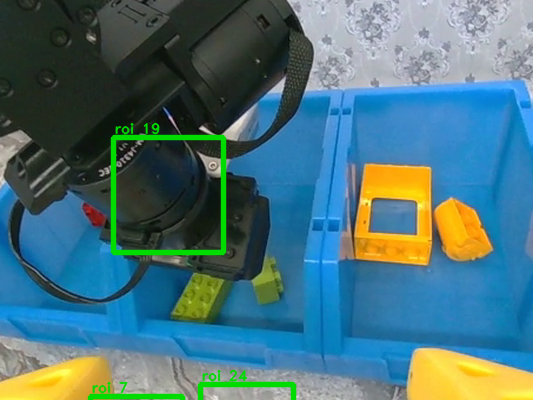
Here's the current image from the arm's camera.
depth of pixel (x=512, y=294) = 0.369m
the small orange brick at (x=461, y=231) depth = 0.390m
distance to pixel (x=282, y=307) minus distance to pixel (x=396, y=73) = -0.191m
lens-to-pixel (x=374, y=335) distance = 0.369m
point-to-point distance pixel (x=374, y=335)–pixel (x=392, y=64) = 0.362m
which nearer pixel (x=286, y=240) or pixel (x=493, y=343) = pixel (x=493, y=343)
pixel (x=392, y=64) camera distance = 0.585m
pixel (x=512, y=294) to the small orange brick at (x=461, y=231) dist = 0.062m
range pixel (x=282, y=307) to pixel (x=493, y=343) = 0.166m
